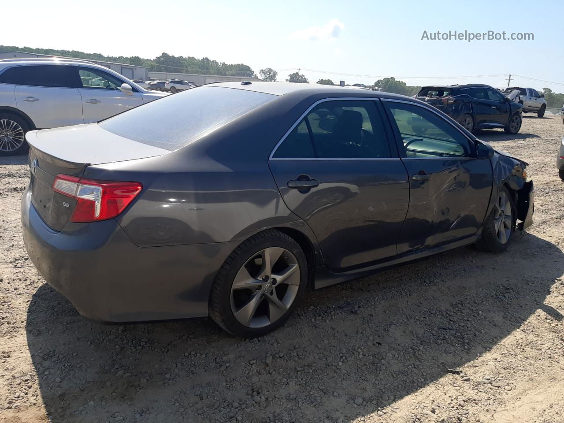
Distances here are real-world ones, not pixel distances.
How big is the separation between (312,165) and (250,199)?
0.57 metres

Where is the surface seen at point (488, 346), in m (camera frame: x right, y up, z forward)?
(1.43, -0.93, 3.24)

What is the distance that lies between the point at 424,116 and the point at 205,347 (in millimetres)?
2653

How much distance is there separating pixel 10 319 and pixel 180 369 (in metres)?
1.29

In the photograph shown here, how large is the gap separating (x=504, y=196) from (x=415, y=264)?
4.06 feet

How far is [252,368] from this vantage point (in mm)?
2854

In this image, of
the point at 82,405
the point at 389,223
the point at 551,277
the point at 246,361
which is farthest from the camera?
the point at 551,277

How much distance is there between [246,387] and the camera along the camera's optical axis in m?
2.68

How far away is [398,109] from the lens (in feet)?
12.7

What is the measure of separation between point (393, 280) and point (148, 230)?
2463mm

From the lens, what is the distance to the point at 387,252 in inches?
145

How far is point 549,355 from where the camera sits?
10.5ft

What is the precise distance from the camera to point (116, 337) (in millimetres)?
3086

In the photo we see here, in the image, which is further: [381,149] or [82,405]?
[381,149]

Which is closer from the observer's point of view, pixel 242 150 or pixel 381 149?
pixel 242 150

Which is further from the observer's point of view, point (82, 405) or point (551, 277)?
point (551, 277)

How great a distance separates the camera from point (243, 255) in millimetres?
2818

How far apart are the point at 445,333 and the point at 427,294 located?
24.2 inches

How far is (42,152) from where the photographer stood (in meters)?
2.85

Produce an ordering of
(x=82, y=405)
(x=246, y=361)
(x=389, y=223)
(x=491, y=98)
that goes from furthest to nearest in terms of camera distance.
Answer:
(x=491, y=98) > (x=389, y=223) > (x=246, y=361) > (x=82, y=405)

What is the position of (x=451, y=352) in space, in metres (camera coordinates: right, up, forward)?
(1.14, -0.94, 3.15)

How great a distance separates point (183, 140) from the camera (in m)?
2.86

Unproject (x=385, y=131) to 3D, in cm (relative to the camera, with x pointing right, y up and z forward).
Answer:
(82, 63, 369)
